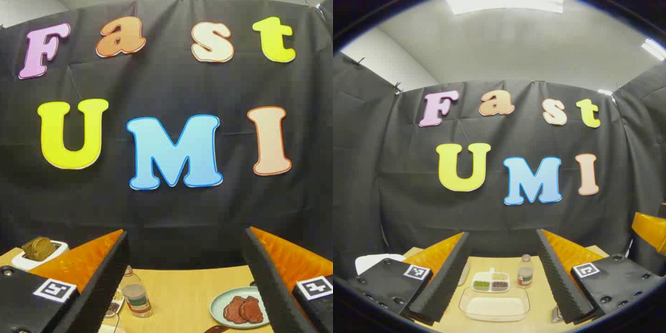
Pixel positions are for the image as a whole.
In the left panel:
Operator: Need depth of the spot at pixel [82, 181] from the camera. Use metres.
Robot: 0.919 m.
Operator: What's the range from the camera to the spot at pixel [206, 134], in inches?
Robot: 35.0 in.
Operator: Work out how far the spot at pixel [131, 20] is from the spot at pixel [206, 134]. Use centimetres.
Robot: 73.9 cm.
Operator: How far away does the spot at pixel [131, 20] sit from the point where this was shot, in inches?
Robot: 35.7 in.
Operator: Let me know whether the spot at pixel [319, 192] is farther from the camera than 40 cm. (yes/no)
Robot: Yes.
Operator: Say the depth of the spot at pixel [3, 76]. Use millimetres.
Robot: 835 mm.
